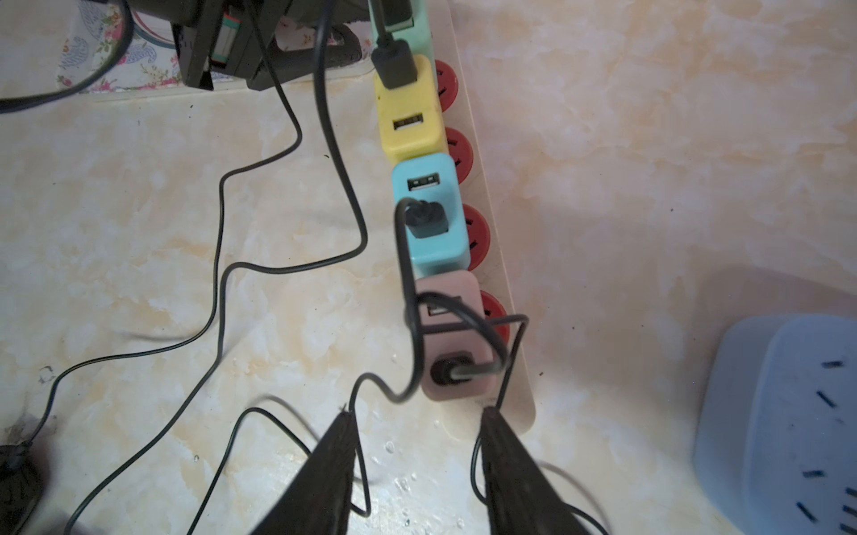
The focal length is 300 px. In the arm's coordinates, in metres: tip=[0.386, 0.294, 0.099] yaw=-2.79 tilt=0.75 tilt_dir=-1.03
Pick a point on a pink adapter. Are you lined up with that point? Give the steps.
Pink adapter: at (453, 338)
Where the gripper would land if it went straight down: (439, 399)
Gap right in the image ≈ 0.012 m
Gap up in the image ≈ 0.026 m
Image right, in the arm's axes = (cos(yaw), sin(yaw)) = (cos(-2.79), sin(-2.79)) = (-0.939, -0.344)
Image up, in the arm's axes = (-sin(yaw), cos(yaw)) = (0.344, -0.939)
Move = gap right × image right + gap up × image up = 0.012 × (-0.939, -0.344) + 0.026 × (0.344, -0.939) = (-0.002, -0.029) m
New position = tip + move = (0.386, 0.294) + (-0.002, -0.029) = (0.384, 0.265) m
Distance to move = √((-0.002)² + (-0.029)²) = 0.029 m
Lined up (within 0.02 m)? 0.029 ≥ 0.02, so no
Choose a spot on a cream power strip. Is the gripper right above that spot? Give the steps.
Cream power strip: at (521, 407)
Where the gripper would land if it went straight down: (439, 399)
Gap right in the image ≈ 0.040 m
Gap up in the image ≈ -0.002 m
Image right, in the arm's axes = (cos(yaw), sin(yaw)) = (cos(-2.79), sin(-2.79)) = (-0.939, -0.344)
Image up, in the arm's axes = (-sin(yaw), cos(yaw)) = (0.344, -0.939)
Move = gap right × image right + gap up × image up = 0.040 × (-0.939, -0.344) + (-0.002) × (0.344, -0.939) = (-0.038, -0.012) m
New position = tip + move = (0.386, 0.294) + (-0.038, -0.012) = (0.348, 0.282) m
Distance to move = √((-0.038)² + (-0.012)²) = 0.040 m
Lined up (within 0.02 m)? 0.040 ≥ 0.02, so no
